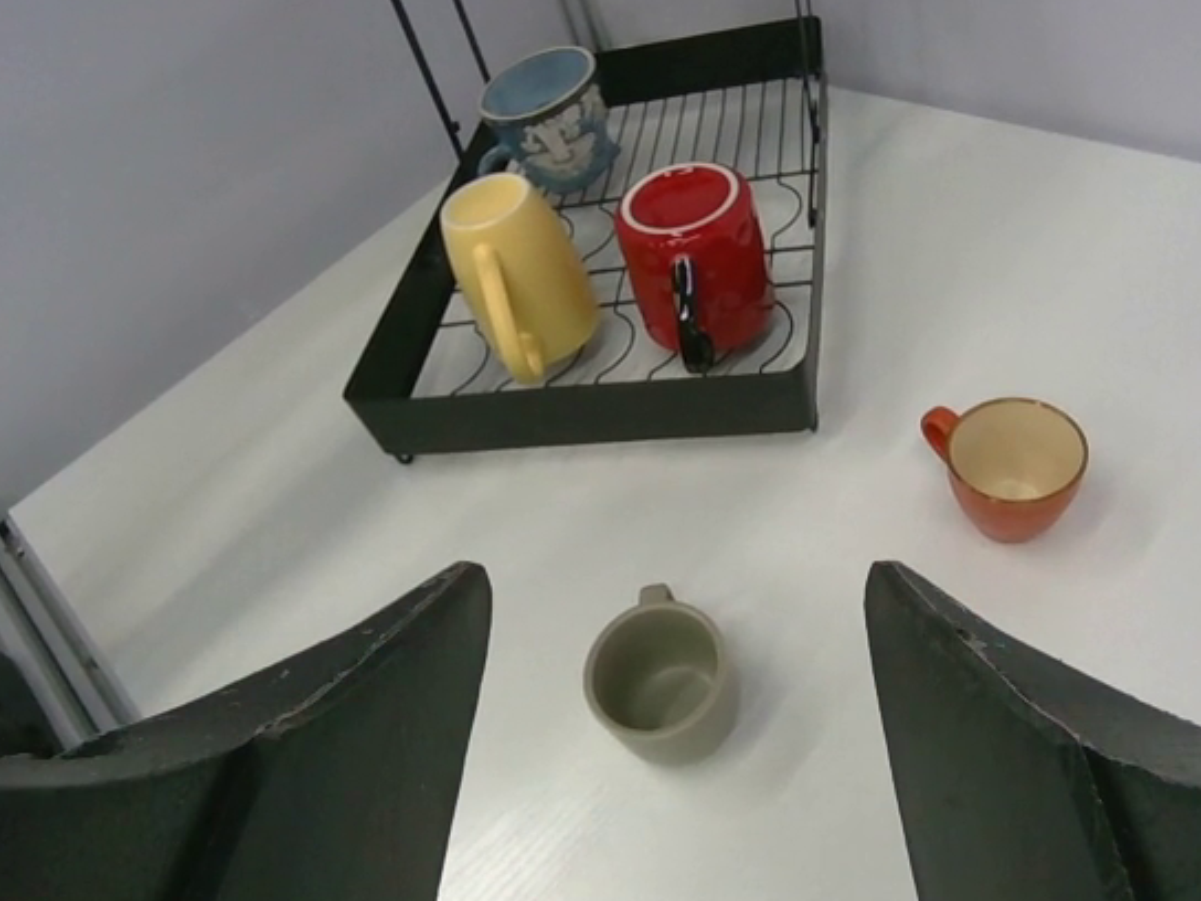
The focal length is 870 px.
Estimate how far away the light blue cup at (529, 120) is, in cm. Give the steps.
Physical size ~ 9.0 cm
Edge pixels: (484, 120), (606, 120)
Apparent size = 606 - 484 = 122 px
Depth = focal length * physical size / apparent size = 870 * 9.0 / 122 = 64.2 cm
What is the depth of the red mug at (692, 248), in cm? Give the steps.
Physical size ~ 11.5 cm
Edge pixels: (672, 166), (719, 352)
Apparent size = sqrt((719 - 672)**2 + (352 - 166)**2) = 192 px
Depth = focal length * physical size / apparent size = 870 * 11.5 / 192 = 52.1 cm
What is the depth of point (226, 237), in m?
0.744
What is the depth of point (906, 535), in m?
0.458
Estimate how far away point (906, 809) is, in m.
0.123
